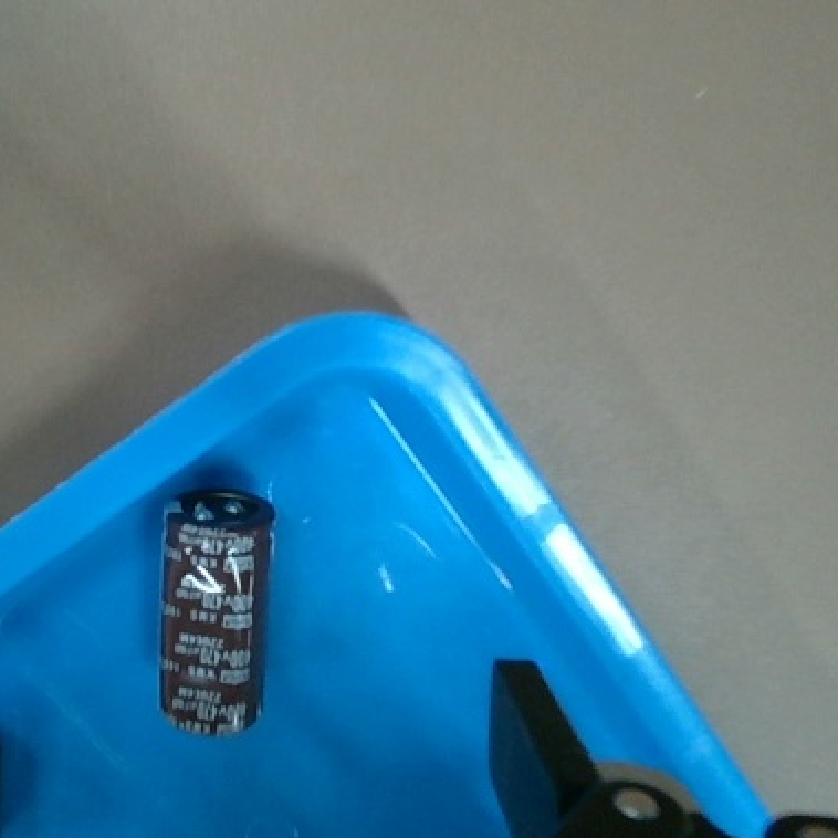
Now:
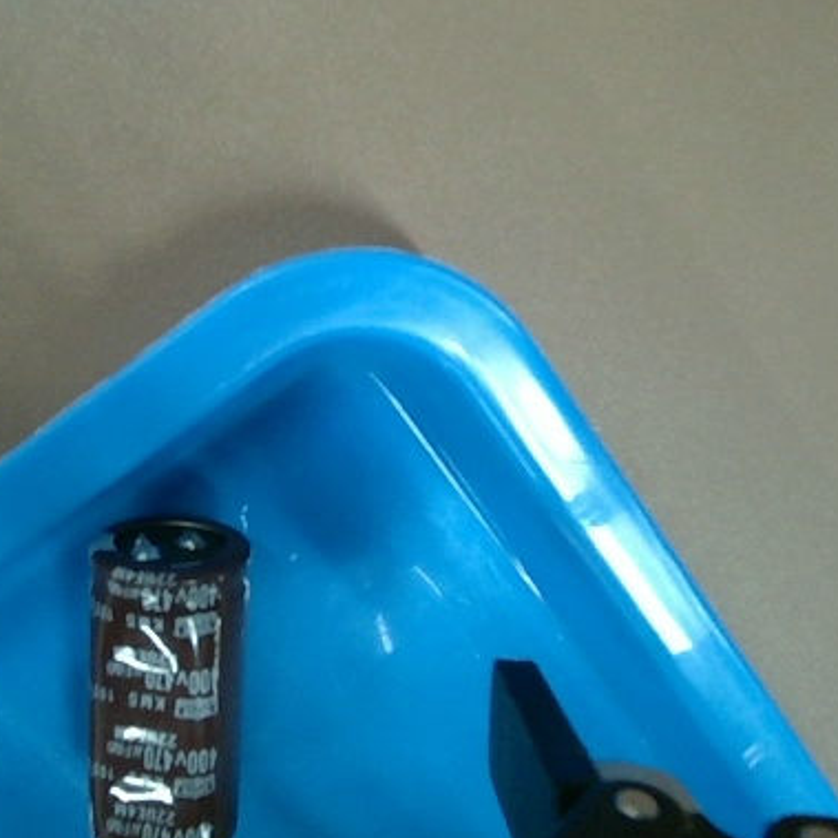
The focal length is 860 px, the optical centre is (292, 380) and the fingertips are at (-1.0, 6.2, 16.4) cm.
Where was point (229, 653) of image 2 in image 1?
[260, 586]
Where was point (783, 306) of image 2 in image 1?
[666, 343]
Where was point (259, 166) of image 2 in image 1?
[286, 241]
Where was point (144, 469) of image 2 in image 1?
[200, 460]
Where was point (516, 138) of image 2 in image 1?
[469, 224]
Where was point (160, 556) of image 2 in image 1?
[213, 516]
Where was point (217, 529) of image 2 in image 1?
[252, 499]
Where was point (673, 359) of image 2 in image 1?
[584, 381]
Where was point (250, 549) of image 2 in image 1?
[275, 514]
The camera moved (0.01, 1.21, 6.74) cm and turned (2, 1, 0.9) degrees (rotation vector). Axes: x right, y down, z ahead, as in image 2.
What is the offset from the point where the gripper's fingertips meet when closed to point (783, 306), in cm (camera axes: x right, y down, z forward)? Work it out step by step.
In image 1: (666, 343)
Lens distortion: small
Corrected for the turn = (666, 343) rotated by (-2, -1, -0.9) degrees = (648, 368)
Disparity in x = 648 - 783 = -135 px
Pixels from centre = 648 - 292 = 356 px
Depth = (focal length * move right - pixels from centre * move ahead) / disparity = (860 * 0.01 - 356 * 6.74) / (-135) = (8.6 - 2399.44) / (-135) = -2390.84 / (-135) = 17.7 cm
Right of the camera = (x - centre x) * depth / focal length = (783 - 292) * 17.7 / 860 = 10.1 cm
Down from the camera = (y - centre y) * depth / focal length = (306 - 380) * 17.7 / 860 = -1.5 cm
Offset = (right, down, depth) - fingertips = (10.1, -1.5, 17.7) - (-1.0, 6.2, 16.4) = (11.1, -7.7, 1.3) cm
Between the fingers? no
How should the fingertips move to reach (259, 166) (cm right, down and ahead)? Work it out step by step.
In image 1: (286, 241)
Lens distortion: small
Corrected for the turn = (286, 241) rotated by (-2, -1, -0.9) degrees = (269, 272)
Disparity in y = 272 - 166 = 106 px
Pixels from centre = 272 - 380 = -108 px
Depth = (focal length * move down - pixels from centre * move ahead) / disparity = (860 * 1.21 - (-108) * 6.74) / 106 = (1040.6 - (-727.92)) / 106 = 1768.52 / 106 = 16.7 cm
Right of the camera = (x - centre x) * depth / focal length = (259 - 292) * 16.7 / 860 = -0.6 cm
Down from the camera = (y - centre y) * depth / focal length = (166 - 380) * 16.7 / 860 = -4.2 cm
Offset = (right, down, depth) - fingertips = (-0.6, -4.2, 16.7) - (-1.0, 6.2, 16.4) = (0.4, -10.4, 0.3) cm
Between the fingers? no
